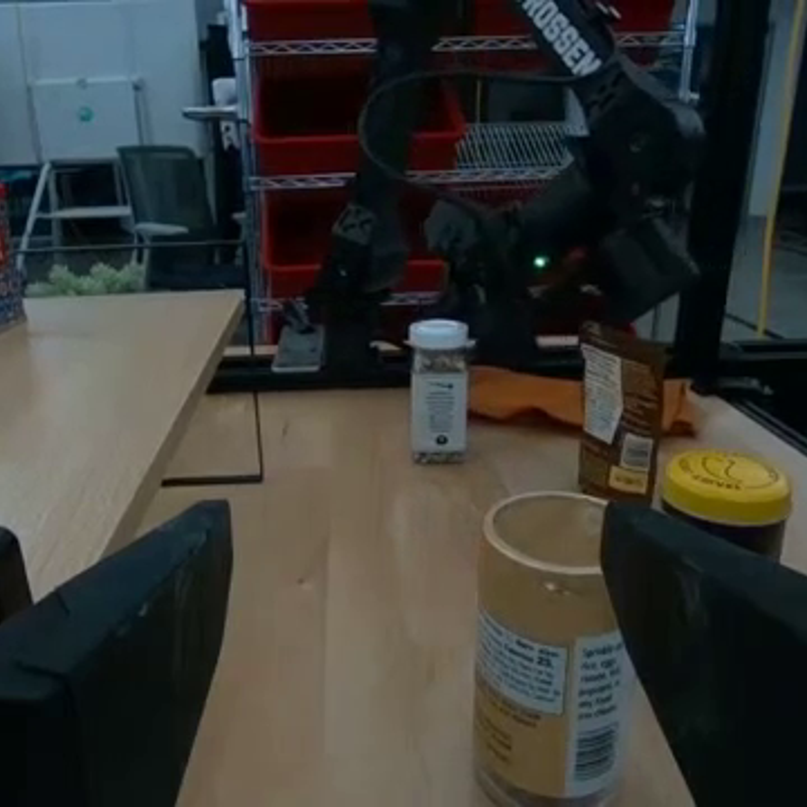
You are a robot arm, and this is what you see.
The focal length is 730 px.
How far do I need to slide sideways to line up with the yellow lid @ 725,489?
A. 0.14 m right
B. 0.14 m left
A
If the end effector travels 0.3 m straight along where it's pointed, does it stop short of the yellow lid @ 725,489?
A. Yes
B. No
B
